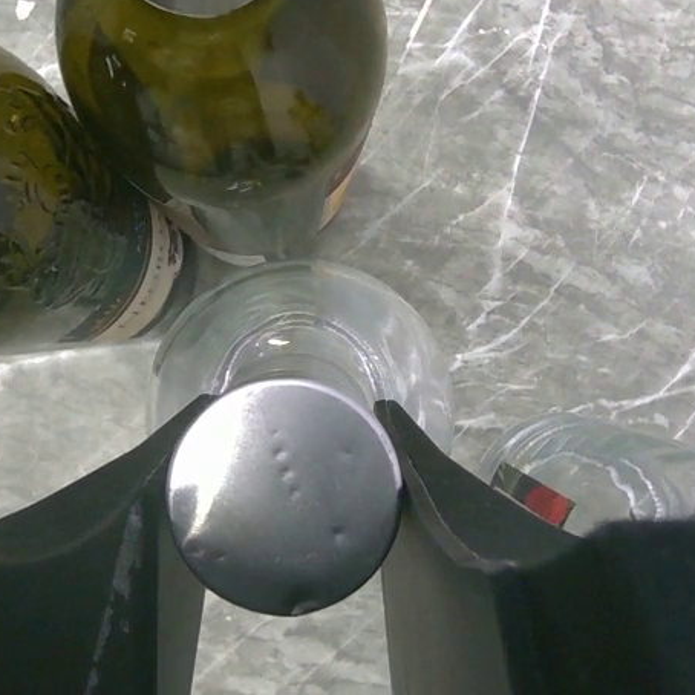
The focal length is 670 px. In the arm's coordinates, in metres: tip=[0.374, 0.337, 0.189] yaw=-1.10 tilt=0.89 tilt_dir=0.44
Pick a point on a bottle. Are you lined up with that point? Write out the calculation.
Bottle: pixel (221, 55)
Where the gripper would land if lowered vertically: (295, 408)
Gap right in the picture ≈ -0.013 m
Gap up in the picture ≈ 0.066 m
Picture right, in the arm's axes = (cos(yaw), sin(yaw)) = (cos(-1.10), sin(-1.10)) = (0.454, -0.891)
Picture up, in the arm's axes = (-sin(yaw), cos(yaw)) = (0.891, 0.454)
Move = gap right × picture right + gap up × picture up = -0.013 × (0.454, -0.891) + 0.066 × (0.891, 0.454) = (0.053, 0.042) m
New position = tip + move = (0.374, 0.337) + (0.053, 0.042) = (0.427, 0.379) m
Length of the move = √(0.053² + 0.042²) = 0.068 m
Lined up (within 0.02 m)? 0.068 ≥ 0.02, so no
